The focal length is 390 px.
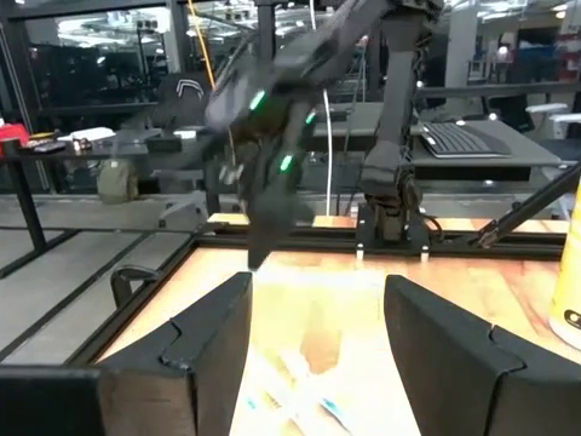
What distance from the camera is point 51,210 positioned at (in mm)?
3655

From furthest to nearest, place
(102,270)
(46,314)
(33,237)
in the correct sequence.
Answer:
1. (33,237)
2. (102,270)
3. (46,314)

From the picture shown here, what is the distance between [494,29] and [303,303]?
3.49m

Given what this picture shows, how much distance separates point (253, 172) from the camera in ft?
1.36

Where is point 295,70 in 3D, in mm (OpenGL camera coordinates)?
(5, 151, -403)

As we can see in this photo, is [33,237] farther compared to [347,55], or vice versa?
[33,237]

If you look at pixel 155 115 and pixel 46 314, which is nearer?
pixel 46 314

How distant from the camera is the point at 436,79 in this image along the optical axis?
335.3cm

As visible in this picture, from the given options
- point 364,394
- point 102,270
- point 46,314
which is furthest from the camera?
point 102,270

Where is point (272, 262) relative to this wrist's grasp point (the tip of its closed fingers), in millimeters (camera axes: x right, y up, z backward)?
(-39, -58, -583)

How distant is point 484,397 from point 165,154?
2.15 m

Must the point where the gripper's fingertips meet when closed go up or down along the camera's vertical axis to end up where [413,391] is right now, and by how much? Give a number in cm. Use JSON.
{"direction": "down", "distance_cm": 1.9}

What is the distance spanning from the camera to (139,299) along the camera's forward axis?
579 millimetres

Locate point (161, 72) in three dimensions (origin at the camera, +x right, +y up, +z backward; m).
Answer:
(-1.158, 1.308, -3.483)

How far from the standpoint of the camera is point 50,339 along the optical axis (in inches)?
73.05

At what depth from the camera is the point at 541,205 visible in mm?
606

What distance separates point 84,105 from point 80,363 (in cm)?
380.0

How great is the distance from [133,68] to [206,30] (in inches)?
29.94

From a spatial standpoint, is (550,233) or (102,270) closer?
(550,233)

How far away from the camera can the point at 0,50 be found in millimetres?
3469

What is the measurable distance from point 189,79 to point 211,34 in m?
0.51

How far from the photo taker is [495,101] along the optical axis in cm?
333.4

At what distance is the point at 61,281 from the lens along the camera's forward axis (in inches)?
94.10

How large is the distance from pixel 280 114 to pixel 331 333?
281 mm

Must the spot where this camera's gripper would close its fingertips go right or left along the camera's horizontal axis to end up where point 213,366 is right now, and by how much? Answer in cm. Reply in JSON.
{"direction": "left", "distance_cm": 2.1}

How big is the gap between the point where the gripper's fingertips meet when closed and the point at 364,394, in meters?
0.35

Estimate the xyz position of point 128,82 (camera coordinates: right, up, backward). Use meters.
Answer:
(-1.479, 1.234, -3.539)
